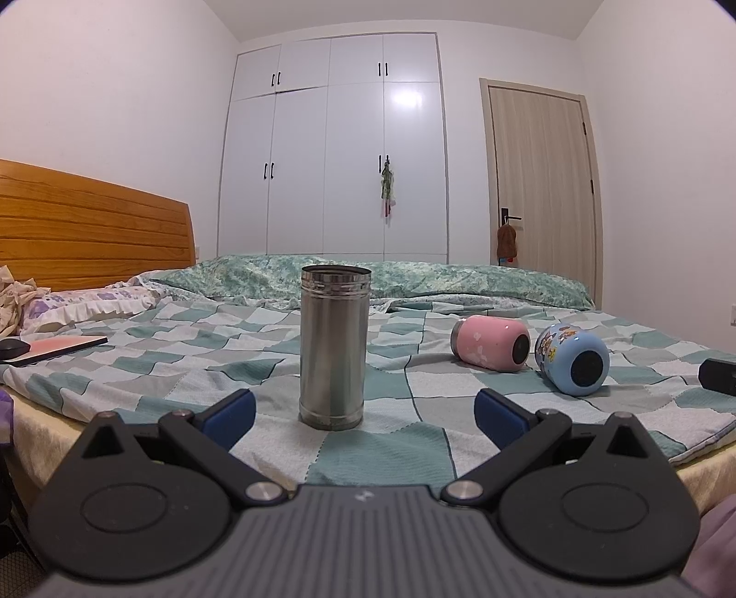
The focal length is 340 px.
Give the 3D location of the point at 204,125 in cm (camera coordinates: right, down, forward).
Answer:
(-121.6, -136.2, 213.7)

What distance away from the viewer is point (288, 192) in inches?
95.39

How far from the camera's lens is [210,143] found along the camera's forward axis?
2264 mm

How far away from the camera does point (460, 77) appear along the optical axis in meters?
2.171

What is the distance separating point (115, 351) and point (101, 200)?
120.6cm

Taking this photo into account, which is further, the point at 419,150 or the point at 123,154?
the point at 419,150

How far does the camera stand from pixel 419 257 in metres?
2.349

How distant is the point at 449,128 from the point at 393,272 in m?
1.619

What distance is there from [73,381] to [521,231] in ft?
8.260

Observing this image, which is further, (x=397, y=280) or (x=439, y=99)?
(x=439, y=99)

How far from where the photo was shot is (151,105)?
1518mm

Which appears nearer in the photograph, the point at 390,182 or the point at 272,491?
the point at 272,491

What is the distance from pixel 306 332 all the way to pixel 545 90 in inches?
115.05

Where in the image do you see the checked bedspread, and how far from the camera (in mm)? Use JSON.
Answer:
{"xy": [382, 451], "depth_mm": 256}

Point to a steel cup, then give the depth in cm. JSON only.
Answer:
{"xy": [332, 347], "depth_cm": 29.3}

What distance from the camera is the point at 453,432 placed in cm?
27.2

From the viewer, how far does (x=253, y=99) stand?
2.379m

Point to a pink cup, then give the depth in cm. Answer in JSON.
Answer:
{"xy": [490, 343], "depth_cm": 49.2}

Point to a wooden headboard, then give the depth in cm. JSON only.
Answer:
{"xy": [92, 226], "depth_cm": 117.9}

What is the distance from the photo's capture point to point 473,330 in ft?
1.723

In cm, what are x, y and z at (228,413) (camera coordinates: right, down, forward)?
(-5.1, 4.0, 11.6)

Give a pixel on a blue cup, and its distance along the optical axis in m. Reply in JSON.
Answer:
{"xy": [573, 358], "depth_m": 0.355}

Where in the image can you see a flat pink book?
[60,347]
